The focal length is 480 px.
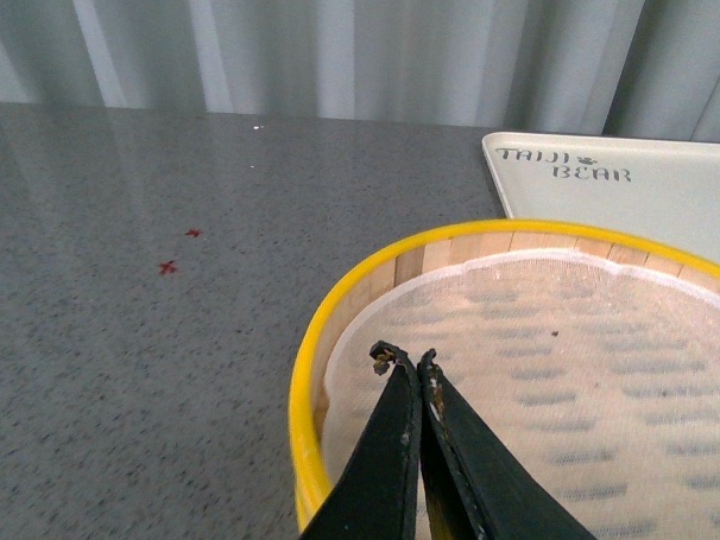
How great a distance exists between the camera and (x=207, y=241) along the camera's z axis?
1.179 feet

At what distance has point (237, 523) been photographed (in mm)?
182

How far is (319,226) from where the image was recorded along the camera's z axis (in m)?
0.383

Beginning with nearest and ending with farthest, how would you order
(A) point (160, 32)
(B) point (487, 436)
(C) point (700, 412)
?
(B) point (487, 436) < (C) point (700, 412) < (A) point (160, 32)

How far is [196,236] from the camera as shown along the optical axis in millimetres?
364

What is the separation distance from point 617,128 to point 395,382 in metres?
0.649

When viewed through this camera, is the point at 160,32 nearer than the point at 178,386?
No

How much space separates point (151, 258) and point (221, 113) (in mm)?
349

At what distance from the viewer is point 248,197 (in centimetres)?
42.5

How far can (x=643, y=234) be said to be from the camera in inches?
15.07

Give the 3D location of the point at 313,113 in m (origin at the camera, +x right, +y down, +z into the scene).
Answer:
(-0.061, -0.203, 0.616)

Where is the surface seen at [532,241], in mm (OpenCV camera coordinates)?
(94, -16, 258)

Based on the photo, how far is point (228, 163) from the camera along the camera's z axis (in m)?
0.493

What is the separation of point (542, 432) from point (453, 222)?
22.7 cm

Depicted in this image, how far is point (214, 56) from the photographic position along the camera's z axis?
0.568m

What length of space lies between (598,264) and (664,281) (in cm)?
3.3

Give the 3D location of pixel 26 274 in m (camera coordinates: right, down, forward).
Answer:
(-0.224, 0.003, 0.318)

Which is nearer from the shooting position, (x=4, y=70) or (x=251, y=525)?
(x=251, y=525)

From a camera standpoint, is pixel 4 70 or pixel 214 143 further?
pixel 4 70

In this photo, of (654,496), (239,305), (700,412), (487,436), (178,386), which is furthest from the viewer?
(239,305)

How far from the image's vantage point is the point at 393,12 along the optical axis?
0.543 m

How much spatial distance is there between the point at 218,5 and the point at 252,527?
0.540 metres

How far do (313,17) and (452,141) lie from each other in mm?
214
